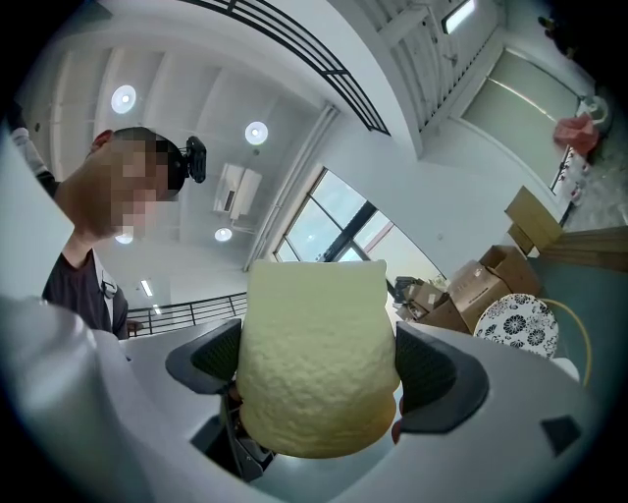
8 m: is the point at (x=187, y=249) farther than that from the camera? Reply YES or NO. NO
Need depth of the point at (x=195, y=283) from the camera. That's 4.04 m.
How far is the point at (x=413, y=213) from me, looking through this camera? Roughly 2.25 m.
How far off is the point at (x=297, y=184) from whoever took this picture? Maybe 4.01 m.
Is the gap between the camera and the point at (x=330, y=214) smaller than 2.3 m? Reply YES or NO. NO
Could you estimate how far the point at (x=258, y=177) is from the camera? About 3.61 m from the camera.
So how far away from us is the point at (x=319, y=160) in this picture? Estimated at 3.63 m.
